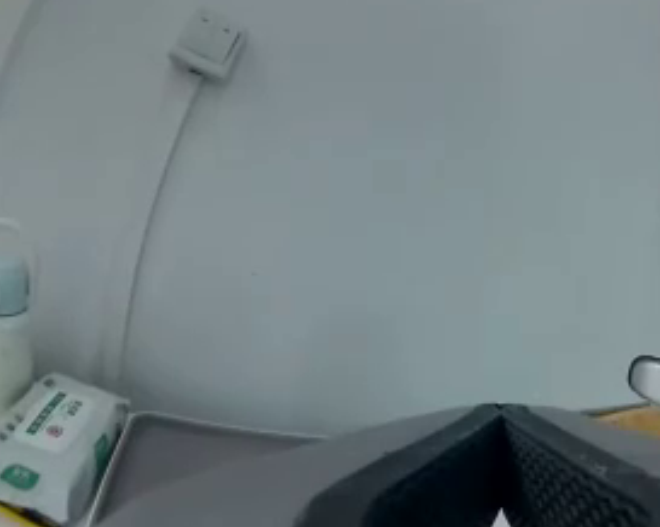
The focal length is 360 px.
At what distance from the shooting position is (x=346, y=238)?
2.080 feet

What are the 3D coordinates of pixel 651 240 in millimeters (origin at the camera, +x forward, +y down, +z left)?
(839, -58, -987)

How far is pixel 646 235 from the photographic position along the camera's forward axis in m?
0.825

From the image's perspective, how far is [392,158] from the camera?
61.3 centimetres

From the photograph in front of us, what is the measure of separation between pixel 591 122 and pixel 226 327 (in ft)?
2.927

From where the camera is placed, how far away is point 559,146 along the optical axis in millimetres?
673

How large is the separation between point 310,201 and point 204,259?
0.186m

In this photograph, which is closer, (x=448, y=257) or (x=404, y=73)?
(x=404, y=73)

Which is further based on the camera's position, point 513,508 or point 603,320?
point 603,320

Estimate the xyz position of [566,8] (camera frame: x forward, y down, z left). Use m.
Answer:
(0.585, -0.591, -0.481)

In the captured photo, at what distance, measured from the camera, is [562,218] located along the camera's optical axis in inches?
28.48

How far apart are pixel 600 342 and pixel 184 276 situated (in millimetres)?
1064

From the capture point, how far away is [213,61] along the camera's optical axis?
506mm

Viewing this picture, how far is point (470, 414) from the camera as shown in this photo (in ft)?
0.324

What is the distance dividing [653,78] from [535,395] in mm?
1010

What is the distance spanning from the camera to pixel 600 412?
3.024ft

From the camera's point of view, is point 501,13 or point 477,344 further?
point 477,344

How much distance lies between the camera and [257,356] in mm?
651

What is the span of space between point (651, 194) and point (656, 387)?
1035 mm

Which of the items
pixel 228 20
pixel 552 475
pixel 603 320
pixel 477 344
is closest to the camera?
pixel 552 475

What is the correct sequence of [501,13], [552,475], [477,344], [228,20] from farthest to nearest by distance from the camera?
[477,344] > [501,13] > [228,20] > [552,475]

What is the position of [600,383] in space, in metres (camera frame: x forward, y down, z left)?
(0.924, 0.419, -0.824)

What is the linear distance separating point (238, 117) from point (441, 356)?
0.581m
